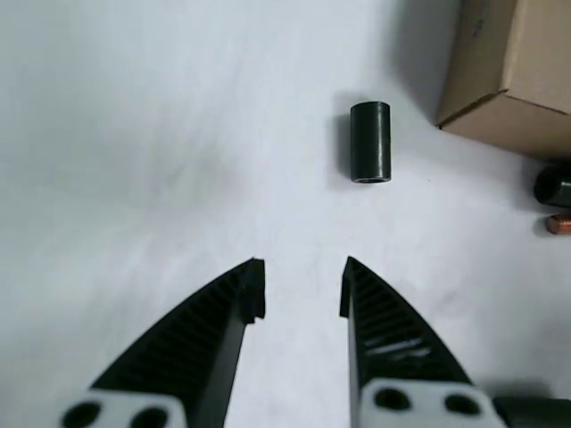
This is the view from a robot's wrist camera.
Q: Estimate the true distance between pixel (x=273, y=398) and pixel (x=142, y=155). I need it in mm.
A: Roughly 129 mm
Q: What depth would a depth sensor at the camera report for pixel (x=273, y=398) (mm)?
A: Roughly 187 mm
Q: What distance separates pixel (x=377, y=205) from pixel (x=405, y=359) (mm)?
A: Roughly 124 mm
